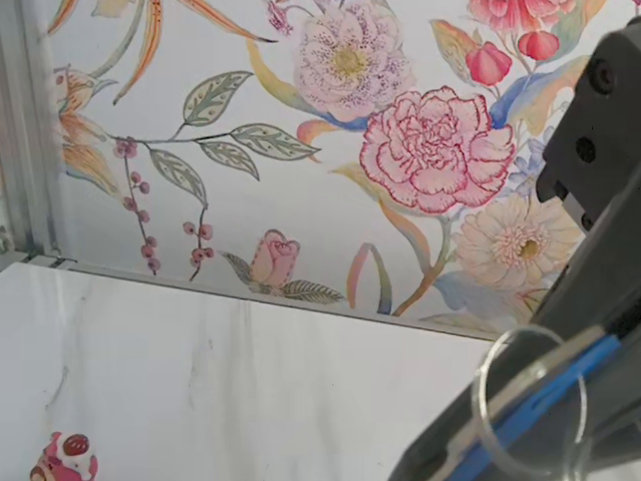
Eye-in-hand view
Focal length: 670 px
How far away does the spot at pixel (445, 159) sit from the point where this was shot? Roughly 0.697 m.
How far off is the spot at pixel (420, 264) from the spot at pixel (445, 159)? Roughly 0.123 m.
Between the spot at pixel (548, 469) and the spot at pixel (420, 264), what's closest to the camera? The spot at pixel (548, 469).
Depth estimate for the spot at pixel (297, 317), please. Roughly 0.715 m.
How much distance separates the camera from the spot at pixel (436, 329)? Roughly 0.790 m.
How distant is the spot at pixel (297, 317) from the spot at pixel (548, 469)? Roughly 0.621 m.
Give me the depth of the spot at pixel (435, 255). Roughly 0.748 m.
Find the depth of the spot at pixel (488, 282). Roughly 0.741 m.
